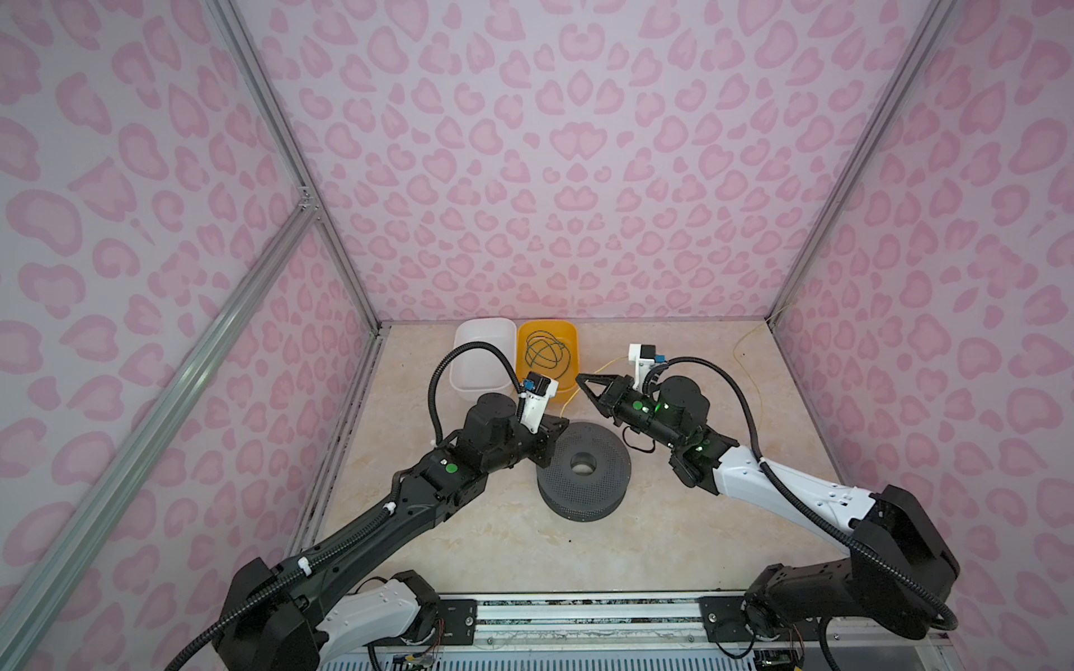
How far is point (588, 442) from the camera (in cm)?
91.1
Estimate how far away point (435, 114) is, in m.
0.84
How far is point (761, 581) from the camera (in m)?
0.67
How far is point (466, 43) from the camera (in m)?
0.76
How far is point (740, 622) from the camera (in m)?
0.74
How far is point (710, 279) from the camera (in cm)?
116.3
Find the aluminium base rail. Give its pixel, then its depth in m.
(563, 632), 0.741 m
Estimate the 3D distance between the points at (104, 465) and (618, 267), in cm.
102.9
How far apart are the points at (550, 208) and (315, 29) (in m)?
0.54
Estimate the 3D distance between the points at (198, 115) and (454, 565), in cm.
89.2
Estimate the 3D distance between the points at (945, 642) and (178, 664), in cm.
110.3
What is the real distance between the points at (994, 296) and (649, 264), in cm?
65.6
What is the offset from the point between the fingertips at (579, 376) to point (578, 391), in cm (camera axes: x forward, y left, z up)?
-1.4, 0.2, -2.6
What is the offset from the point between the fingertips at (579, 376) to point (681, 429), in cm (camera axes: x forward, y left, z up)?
-14.5, -14.0, -7.1
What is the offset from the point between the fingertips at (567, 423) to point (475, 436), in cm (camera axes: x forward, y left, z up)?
-18.7, 13.2, 1.0
